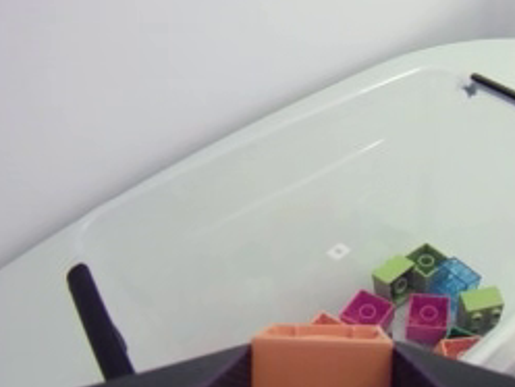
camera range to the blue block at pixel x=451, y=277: 366mm.
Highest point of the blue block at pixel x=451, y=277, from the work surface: 35mm.
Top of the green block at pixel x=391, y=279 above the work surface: 36mm.
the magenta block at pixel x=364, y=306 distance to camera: 361mm.
